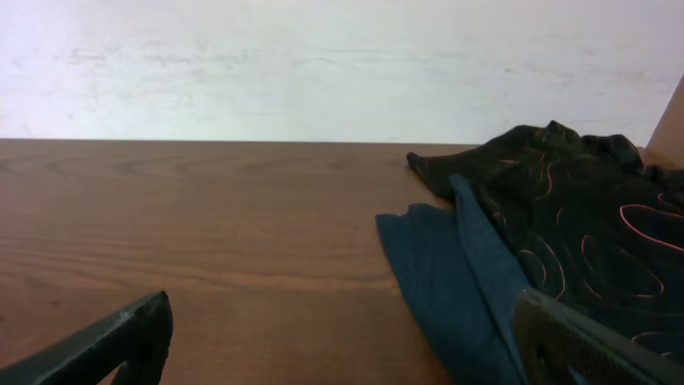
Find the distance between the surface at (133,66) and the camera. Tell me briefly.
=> Roughly 21.7 inches from the viewpoint.
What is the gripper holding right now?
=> Nothing, it looks empty.
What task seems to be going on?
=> It may be a cloth-handling task such as picking up or folding fabric, though the photo doesn't make this certain.
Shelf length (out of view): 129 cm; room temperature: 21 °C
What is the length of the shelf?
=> 129 cm
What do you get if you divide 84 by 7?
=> Dividing 84 by 7 gives 12.
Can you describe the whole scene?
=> A brown wood-grain surface fills most of the view, with a pale wall behind it. On the right lie crumpled pieces of fabric, one dark with curved outlines in red and lighter tones and one plain dark blue. Two dark gripper fingers show at the bottom corners.
